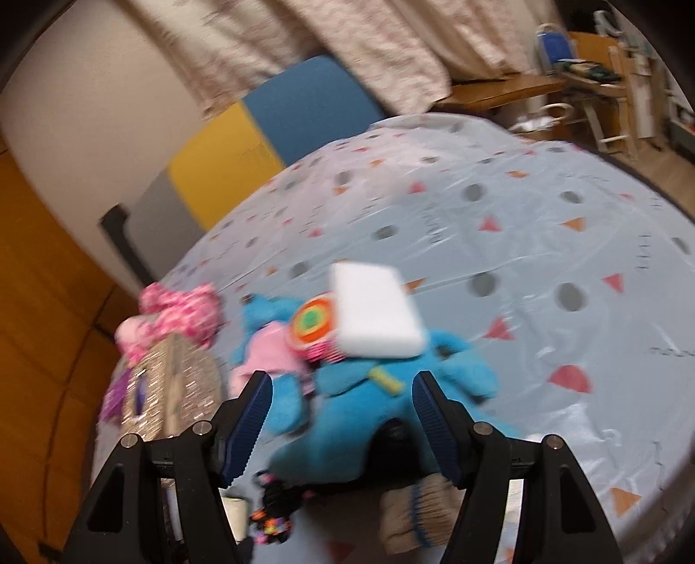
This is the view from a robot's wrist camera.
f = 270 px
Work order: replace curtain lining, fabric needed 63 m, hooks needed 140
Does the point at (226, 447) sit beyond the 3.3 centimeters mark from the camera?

Yes

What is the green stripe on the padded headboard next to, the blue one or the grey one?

Both, but it's yellow, not green.

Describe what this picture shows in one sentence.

A tilted, slightly blurry view of a bed with a patterned sheet, where soft toys and other small items are piled near two black gripper fingers.

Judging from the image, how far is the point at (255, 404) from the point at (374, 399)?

10.1 centimeters

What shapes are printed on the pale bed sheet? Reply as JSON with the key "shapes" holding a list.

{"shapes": ["circles", "triangles", "semicircles", "wavy lines"]}

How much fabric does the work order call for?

The work order calls for 63 m of fabric.

